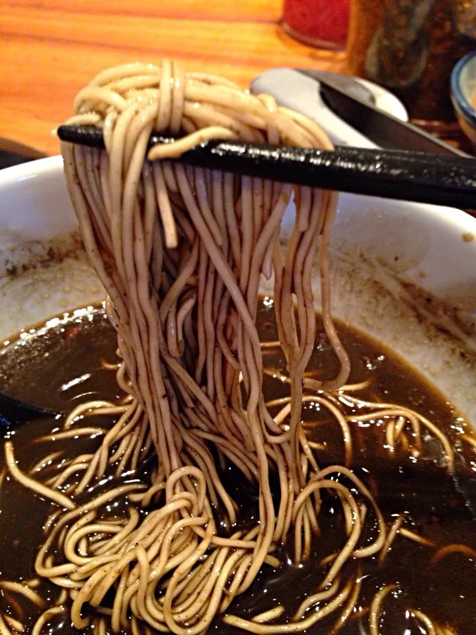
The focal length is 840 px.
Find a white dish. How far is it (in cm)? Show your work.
Pixel: (317, 108)
Opposite edges: (252, 81), (406, 120)
Span in pixels = sqrt((406 - 252)^2 + (120 - 81)^2) = 159 px
Actual span ≈ 11.5 cm
Depth = focal length * actual span / span in pixels = 840 * 11.5 / 159 = 60.8 cm
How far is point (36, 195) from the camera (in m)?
0.54
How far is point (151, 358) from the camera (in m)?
0.44
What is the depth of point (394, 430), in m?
0.53
